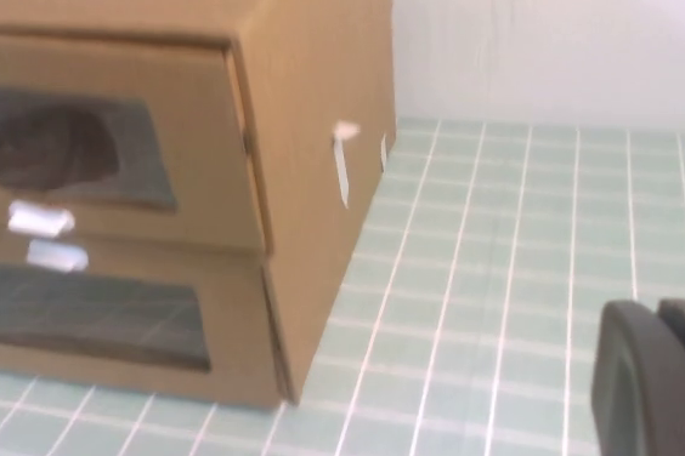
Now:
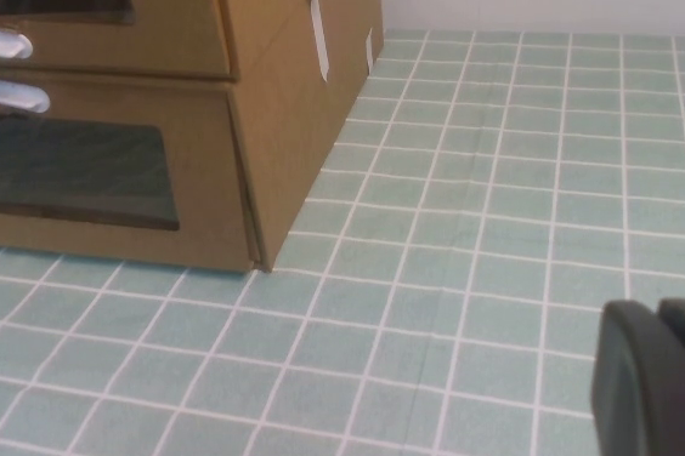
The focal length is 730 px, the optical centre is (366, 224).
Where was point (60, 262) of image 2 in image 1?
[93, 393]
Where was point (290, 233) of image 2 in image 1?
[315, 360]
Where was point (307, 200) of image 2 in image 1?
[329, 321]
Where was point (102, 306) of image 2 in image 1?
[138, 444]
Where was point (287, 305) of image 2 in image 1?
[315, 445]
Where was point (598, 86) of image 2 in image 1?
[606, 191]
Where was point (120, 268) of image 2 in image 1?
[152, 400]
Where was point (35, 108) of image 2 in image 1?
[74, 267]
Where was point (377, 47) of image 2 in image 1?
[390, 143]
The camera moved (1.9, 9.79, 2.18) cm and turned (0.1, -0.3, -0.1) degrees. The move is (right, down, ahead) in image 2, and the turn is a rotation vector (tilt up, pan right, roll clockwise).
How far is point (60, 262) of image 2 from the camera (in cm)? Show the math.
In image 1: (93, 393)
Lens distortion: small
With the camera's turn undone = (93, 393) rotated by (-0.1, 0.3, 0.1) degrees = (97, 394)
Shift in y = 394 − 262 = 132 px
Pixels from centre = 394 − 224 = 170 px
Depth = (focal length × move down − pixels from centre × move ahead) / shift = (730 × 9.79 − 170 × 2.18) / 132 = (7146.7 − 370.6) / 132 = 6776.1 / 132 = 51.3 cm
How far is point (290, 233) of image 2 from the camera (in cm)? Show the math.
In image 1: (315, 360)
Lens distortion: small
With the camera's turn undone = (315, 360) rotated by (-0.1, 0.3, 0.1) degrees = (319, 361)
Shift in y = 361 − 233 = 128 px
Pixels from centre = 361 − 224 = 137 px
Depth = (focal length × move down − pixels from centre × move ahead) / shift = (730 × 9.79 − 137 × 2.18) / 128 = (7146.7 − 298.66) / 128 = 6848.04 / 128 = 53.5 cm
